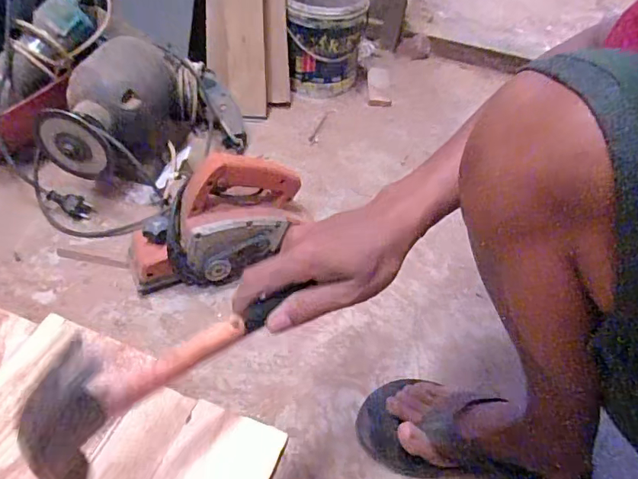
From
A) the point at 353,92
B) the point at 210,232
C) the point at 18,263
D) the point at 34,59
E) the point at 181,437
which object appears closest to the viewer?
the point at 181,437

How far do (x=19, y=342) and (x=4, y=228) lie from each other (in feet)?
1.370

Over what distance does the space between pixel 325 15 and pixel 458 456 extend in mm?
823

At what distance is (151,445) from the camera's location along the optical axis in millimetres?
351

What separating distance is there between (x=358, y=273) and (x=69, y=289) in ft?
1.706

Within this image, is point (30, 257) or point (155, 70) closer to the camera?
point (30, 257)

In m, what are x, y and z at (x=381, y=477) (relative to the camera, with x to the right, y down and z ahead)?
(0.072, 0.271, 0.552)

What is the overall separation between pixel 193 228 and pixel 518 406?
460 millimetres

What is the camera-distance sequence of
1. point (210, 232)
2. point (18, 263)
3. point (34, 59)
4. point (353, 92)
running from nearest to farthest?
point (210, 232)
point (18, 263)
point (34, 59)
point (353, 92)

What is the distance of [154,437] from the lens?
0.355 meters

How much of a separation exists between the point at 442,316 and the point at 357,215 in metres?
0.404

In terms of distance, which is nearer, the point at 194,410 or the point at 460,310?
the point at 194,410

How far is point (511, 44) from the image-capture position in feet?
4.700

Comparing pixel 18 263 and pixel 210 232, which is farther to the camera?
pixel 18 263

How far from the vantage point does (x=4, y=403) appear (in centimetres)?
36.2

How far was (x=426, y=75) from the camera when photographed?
3.934 feet

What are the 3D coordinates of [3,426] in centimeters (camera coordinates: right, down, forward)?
(-22.5, 13.4, 35.2)

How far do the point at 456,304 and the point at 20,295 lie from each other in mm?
625

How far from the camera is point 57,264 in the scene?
0.721 m

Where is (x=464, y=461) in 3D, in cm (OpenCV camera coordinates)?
(15.7, 23.9, 51.8)

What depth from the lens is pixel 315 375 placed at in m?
0.641

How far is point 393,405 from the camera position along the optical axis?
55.8cm

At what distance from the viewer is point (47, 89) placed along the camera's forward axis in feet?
2.671
